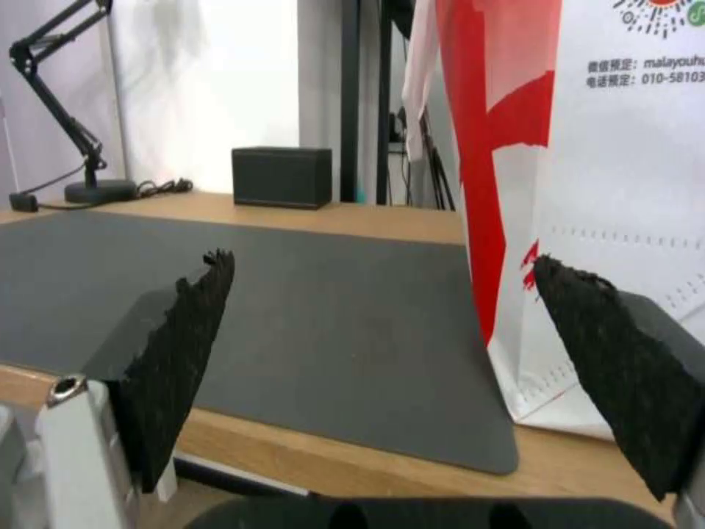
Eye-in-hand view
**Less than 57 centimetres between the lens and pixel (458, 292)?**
Yes.

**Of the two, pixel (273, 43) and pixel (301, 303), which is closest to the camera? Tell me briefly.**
The nearer one is pixel (301, 303).

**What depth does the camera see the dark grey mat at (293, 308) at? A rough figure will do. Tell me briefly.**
Close to 38 centimetres.

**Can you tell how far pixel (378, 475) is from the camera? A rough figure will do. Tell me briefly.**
23 centimetres.

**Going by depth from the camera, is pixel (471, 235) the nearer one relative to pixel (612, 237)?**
No.

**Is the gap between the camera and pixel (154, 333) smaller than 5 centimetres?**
No.

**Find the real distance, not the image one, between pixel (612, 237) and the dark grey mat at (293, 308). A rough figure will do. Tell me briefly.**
approx 28 centimetres

